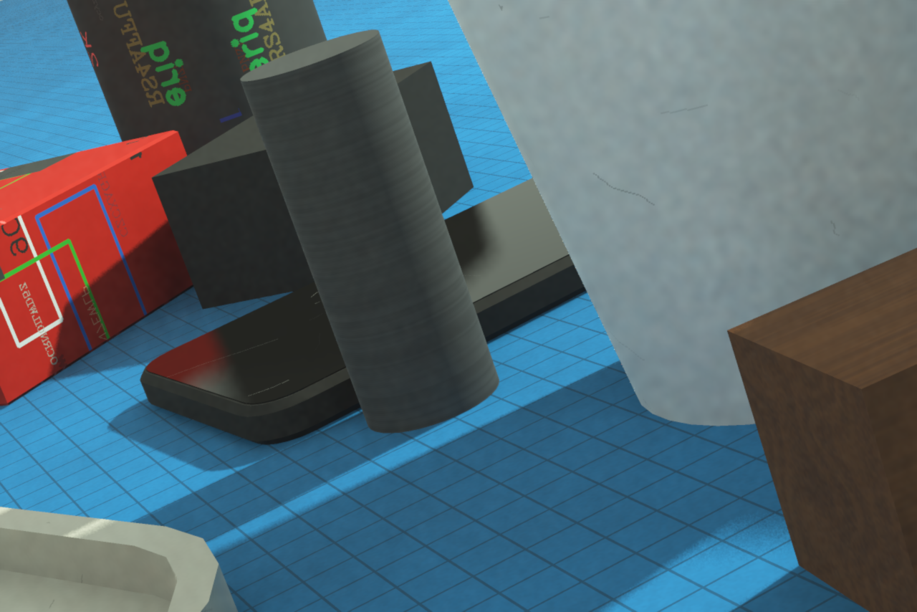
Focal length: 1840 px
If you measured from the camera, would the spot at <873, 146> or the cylinder seen at <372, 231> be closer?
=> The spot at <873, 146>.
How far away does the spot at <309, 386> sit from the point where this was shot? Report lengths in centimetres.
=> Approx. 33.6 centimetres.
From the camera, how far is the spot at <288, 56>? Report lengths in centimetres.
=> Approx. 32.0 centimetres.
Between the spot at <287, 34> and the spot at <865, 117>, which is at greater depth?
=> The spot at <287, 34>.
How distant is the spot at <873, 146> from the cylinder seen at <372, 231>? Report lengths in centimetres.
=> Approx. 9.1 centimetres.
how far apart the spot at <309, 386> and the spot at <794, 119>
Report lengths in centimetres.
=> Approx. 11.9 centimetres.
